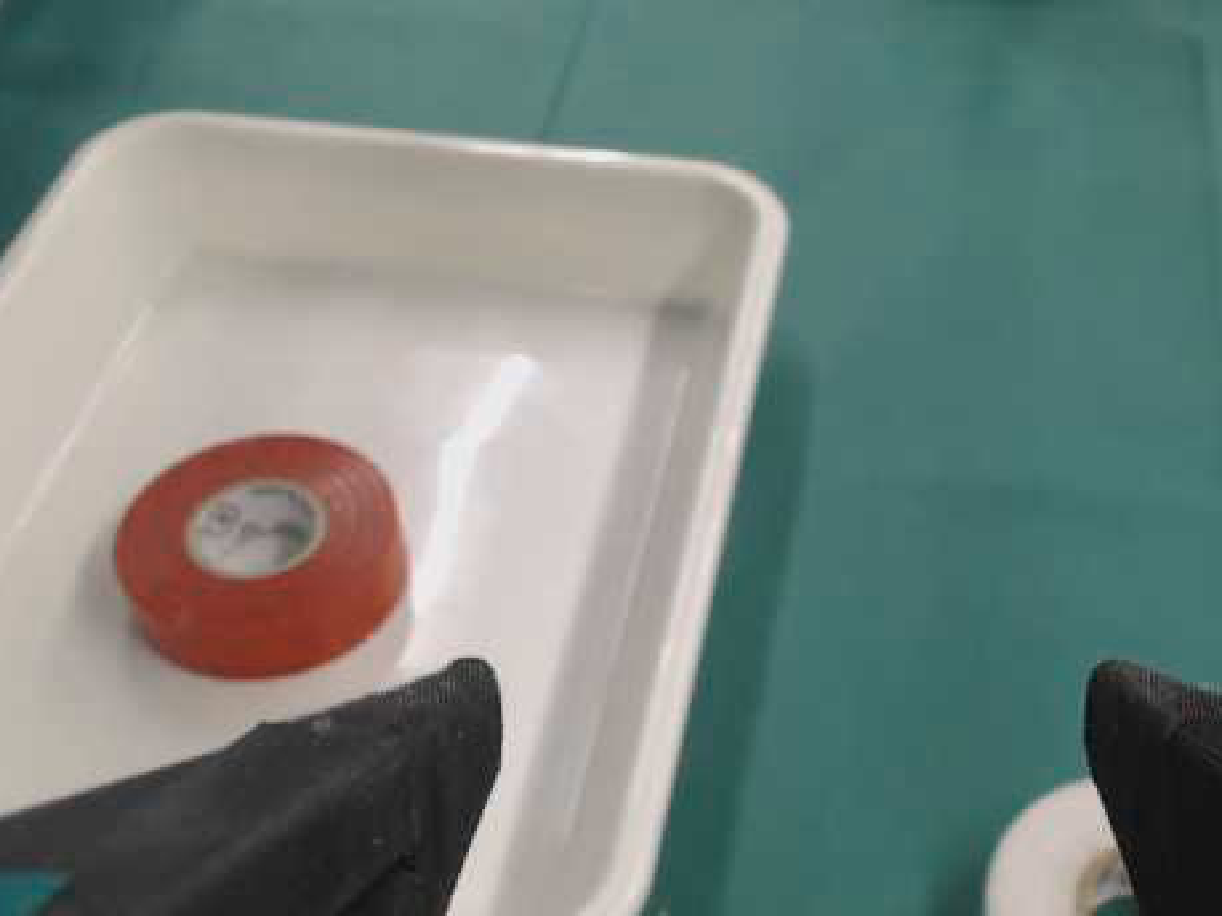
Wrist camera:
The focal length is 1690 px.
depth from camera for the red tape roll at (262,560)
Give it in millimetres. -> About 445 millimetres.
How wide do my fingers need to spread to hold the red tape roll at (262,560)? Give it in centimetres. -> About 7.1 centimetres.
